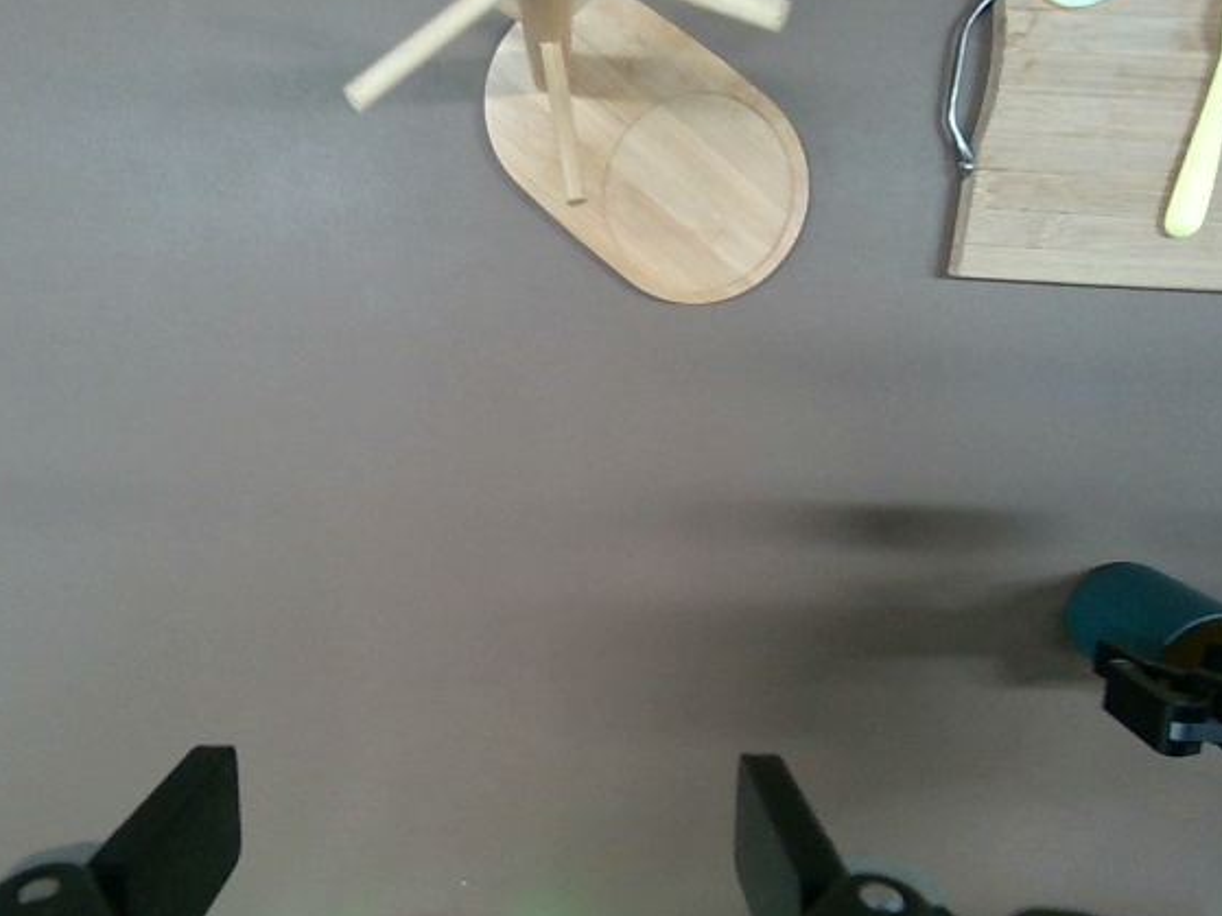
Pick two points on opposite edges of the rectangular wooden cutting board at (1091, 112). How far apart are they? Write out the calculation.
Actual span ≈ 15.9 cm
Edges: (1091, 7), (1091, 283)
Span in pixels = 283 - 7 = 276 px
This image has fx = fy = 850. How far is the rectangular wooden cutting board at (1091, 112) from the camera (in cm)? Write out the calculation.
Distance = focal length × actual span / span in pixels = 850 × 15.9 / 276 = 49.0 cm
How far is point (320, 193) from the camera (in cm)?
54.3
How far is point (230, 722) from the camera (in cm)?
64.2
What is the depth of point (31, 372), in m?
0.575
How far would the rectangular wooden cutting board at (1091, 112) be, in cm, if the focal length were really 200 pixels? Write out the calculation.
Distance = focal length × actual span / span in pixels = 200 × 15.9 / 276 = 11.5 cm
